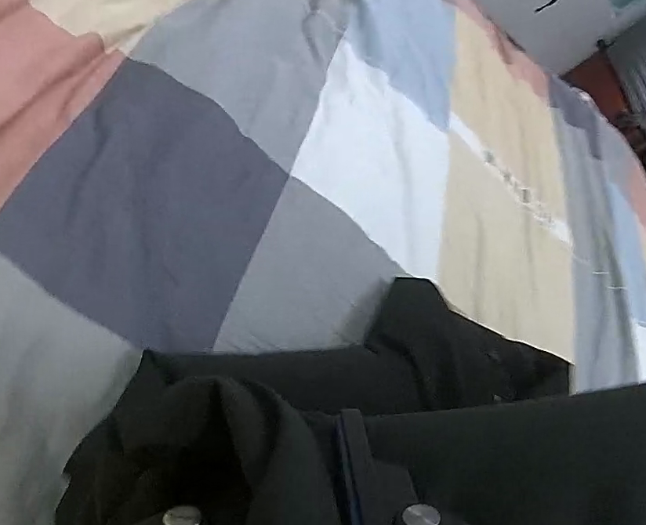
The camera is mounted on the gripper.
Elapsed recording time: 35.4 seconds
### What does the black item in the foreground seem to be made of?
Woven fabric

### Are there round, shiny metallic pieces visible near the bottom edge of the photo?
Yes, two round, shiny metallic pieces are visible there.

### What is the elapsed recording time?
35.4 seconds

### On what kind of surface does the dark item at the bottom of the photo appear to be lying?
A multicoloured checked bed cover

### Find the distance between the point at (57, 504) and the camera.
~7.1 in

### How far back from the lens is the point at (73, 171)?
~10.2 in

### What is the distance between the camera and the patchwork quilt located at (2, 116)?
~9.3 in

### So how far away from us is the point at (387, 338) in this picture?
~12.0 in

